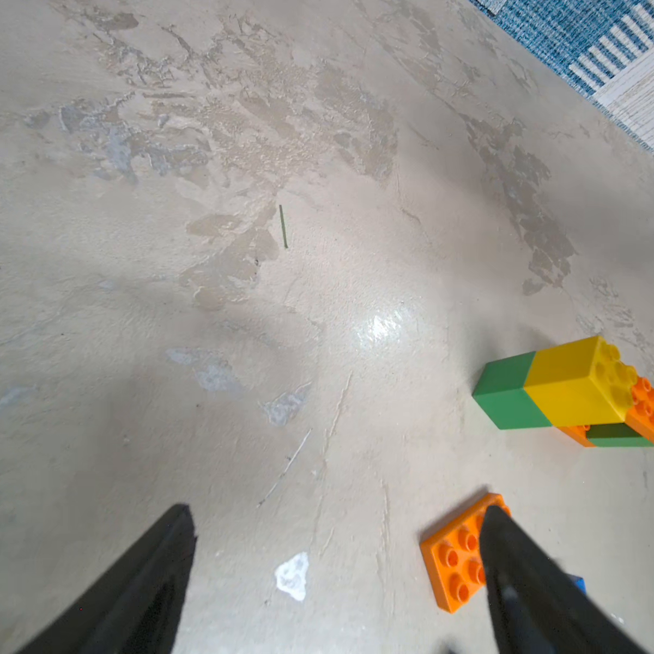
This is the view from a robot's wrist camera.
- Splitting the image down the middle and listing items per half, on which half's list, left or right, does the yellow brick seen at (580, 382) appear?
= right
- Suppose the image is cut down the middle and the two halves trade places. Would the green brick seen at (500, 396) then sit in the right-hand half?
= no
- If the camera had to face the yellow brick seen at (580, 382) squarely, which way would it rotate, right or left?
= right
- Would a person facing the camera need to reach to their left to get the green brick seen at (500, 396)?
= yes
